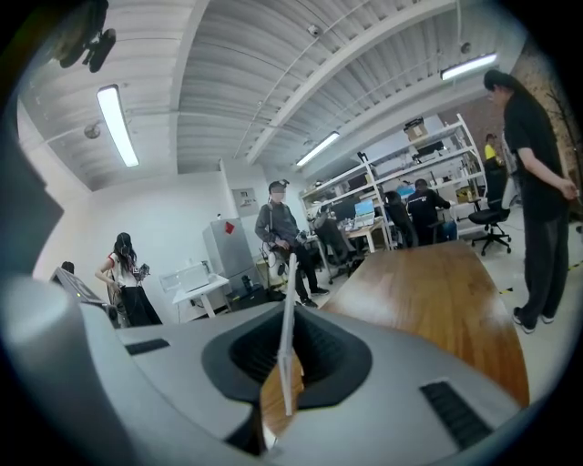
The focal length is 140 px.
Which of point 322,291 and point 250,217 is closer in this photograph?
point 322,291

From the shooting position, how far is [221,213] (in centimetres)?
244.3

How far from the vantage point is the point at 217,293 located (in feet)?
6.933

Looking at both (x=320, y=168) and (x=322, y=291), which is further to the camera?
(x=320, y=168)

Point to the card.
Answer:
[287, 347]

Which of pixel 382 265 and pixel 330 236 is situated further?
pixel 330 236

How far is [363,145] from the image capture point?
2750 millimetres

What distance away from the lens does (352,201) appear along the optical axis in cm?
244.6

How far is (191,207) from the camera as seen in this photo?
83.74 inches

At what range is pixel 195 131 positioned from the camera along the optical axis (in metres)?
1.593

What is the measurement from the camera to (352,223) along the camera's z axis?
7.533 feet

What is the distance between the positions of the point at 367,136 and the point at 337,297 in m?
3.510

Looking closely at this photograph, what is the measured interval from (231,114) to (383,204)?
2946mm

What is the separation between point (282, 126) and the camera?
2175mm

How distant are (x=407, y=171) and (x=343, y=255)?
73.25 inches

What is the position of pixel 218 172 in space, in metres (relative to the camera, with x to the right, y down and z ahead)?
(-1.512, -1.207, 2.540)

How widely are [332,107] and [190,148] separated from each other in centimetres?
263.0

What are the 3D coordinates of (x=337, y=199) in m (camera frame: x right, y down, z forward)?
(1.138, -0.750, 3.218)
